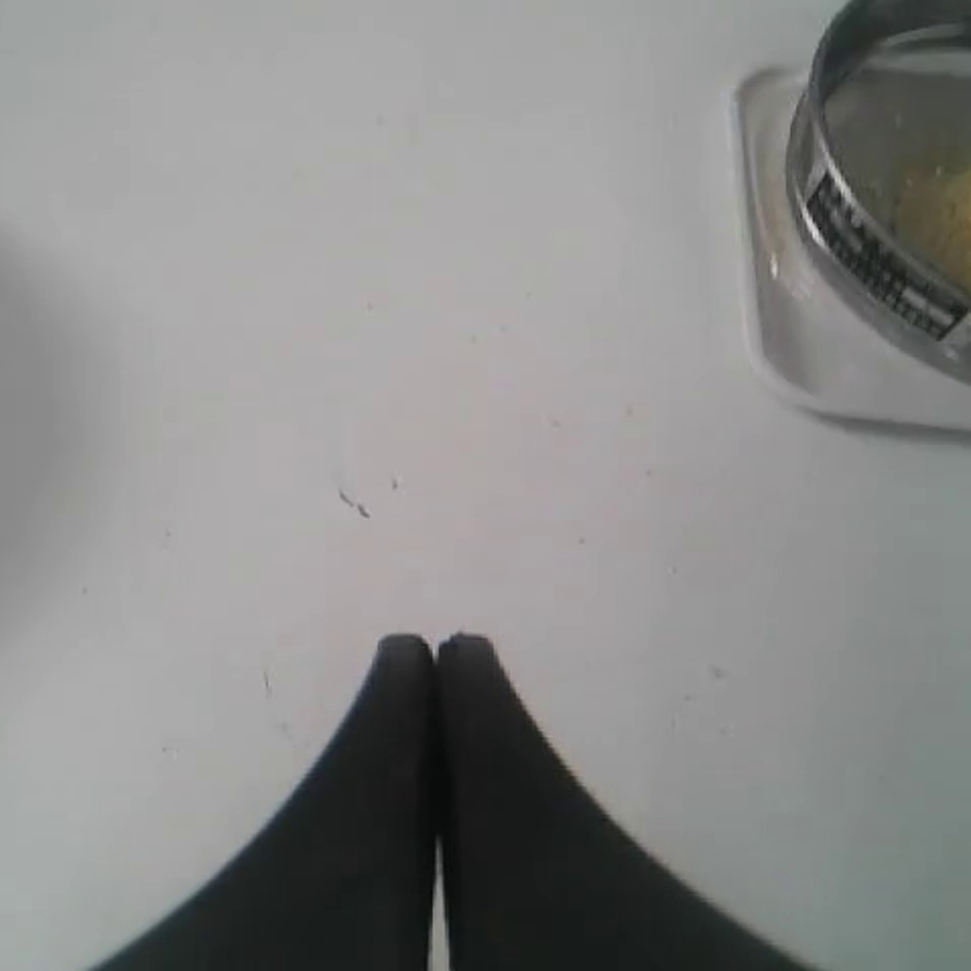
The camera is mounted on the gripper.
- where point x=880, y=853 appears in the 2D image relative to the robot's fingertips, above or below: below
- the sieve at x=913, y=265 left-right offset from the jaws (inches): right: 7.0
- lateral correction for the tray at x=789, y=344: right
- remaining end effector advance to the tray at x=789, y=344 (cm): 28.9
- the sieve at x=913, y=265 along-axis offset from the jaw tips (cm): 26.4
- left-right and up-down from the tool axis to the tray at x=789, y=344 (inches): right: 5.7; down: 1.3
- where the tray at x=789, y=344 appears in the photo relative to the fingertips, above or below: above
